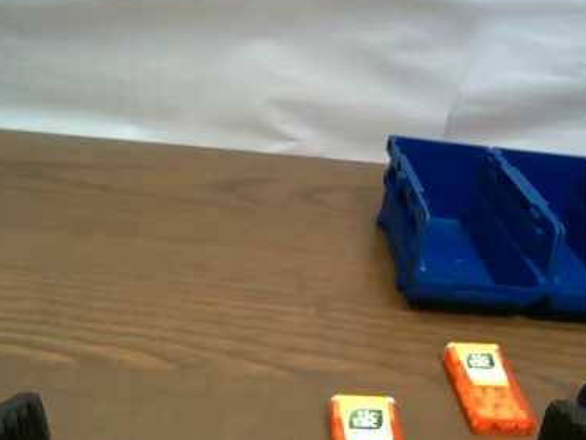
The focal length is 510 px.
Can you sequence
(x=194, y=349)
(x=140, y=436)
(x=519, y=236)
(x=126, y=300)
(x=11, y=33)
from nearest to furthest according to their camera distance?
1. (x=140, y=436)
2. (x=194, y=349)
3. (x=126, y=300)
4. (x=519, y=236)
5. (x=11, y=33)

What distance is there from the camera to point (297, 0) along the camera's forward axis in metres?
0.56

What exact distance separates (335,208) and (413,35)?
0.21 meters

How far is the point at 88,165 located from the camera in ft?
1.83

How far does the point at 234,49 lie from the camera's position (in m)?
0.58

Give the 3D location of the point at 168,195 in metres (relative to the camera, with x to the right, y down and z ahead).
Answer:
(-0.127, -0.025, 0.521)

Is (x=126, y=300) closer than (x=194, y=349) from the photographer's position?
No

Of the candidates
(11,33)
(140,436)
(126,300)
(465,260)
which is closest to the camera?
(140,436)

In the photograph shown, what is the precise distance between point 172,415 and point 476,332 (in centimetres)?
23.2

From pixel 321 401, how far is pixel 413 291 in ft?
0.40

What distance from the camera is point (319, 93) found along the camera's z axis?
0.61m

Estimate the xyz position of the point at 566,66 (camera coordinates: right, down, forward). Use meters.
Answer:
(0.310, -0.173, 0.589)

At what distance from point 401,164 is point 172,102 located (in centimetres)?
30.4

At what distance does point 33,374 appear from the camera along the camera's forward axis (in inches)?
11.95

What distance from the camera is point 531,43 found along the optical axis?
576 mm

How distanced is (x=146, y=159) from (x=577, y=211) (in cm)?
45.8

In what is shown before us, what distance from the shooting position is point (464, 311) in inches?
15.98

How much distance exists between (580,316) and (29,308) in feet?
1.38

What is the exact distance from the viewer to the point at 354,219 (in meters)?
0.52

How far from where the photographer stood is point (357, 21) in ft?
1.87

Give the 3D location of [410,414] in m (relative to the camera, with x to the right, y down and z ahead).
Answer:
(0.073, 0.120, 0.310)

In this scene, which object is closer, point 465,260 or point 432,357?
point 432,357
